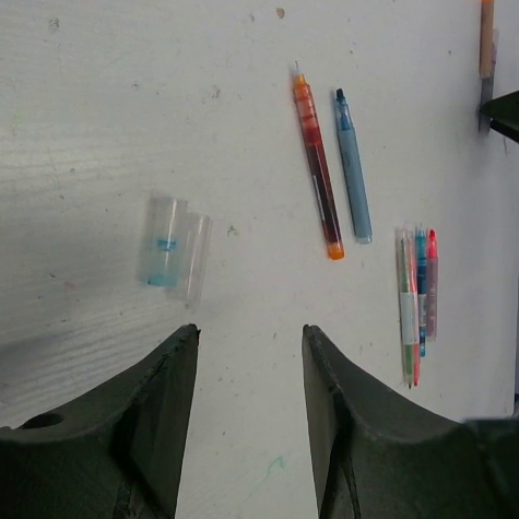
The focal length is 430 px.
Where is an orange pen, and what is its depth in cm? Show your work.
Location: (318, 175)
Opposite edges: (297, 72), (338, 259)
Apparent span = √((338 - 297)² + (259 - 72)²) = 191 px
Real span ≈ 11.6 cm
Depth = focal length · real span / apparent span = 430 · 11.6 / 191 = 26.1 cm
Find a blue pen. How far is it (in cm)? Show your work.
Location: (353, 169)
Opposite edges: (338, 90), (365, 243)
Apparent span = √((365 - 338)² + (243 - 90)²) = 155 px
Real span ≈ 10.4 cm
Depth = focal length · real span / apparent span = 430 · 10.4 / 155 = 28.9 cm
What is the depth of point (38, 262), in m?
0.152
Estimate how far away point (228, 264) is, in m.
0.219
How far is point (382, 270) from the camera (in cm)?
33.8
